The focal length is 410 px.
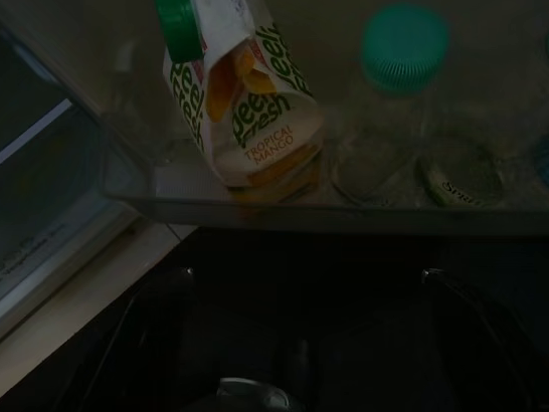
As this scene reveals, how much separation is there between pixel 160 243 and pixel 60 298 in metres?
0.173

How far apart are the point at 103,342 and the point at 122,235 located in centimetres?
59.9

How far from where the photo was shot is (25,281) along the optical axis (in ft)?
1.909

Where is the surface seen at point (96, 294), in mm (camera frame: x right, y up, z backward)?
(-271, -135, -616)

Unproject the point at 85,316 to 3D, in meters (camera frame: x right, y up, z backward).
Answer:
(-0.284, -0.165, -0.611)

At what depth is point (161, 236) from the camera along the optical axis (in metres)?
0.630

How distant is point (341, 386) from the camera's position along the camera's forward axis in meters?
0.580

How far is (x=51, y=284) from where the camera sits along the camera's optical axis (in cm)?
61.0

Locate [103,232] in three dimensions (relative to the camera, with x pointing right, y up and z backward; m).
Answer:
(-0.257, -0.040, -0.608)

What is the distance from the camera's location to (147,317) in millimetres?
80

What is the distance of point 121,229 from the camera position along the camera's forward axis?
62.6cm

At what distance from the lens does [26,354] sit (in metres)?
0.610

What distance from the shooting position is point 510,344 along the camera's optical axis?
0.238 feet

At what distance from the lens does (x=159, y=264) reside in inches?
24.18

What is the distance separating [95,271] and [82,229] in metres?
0.074
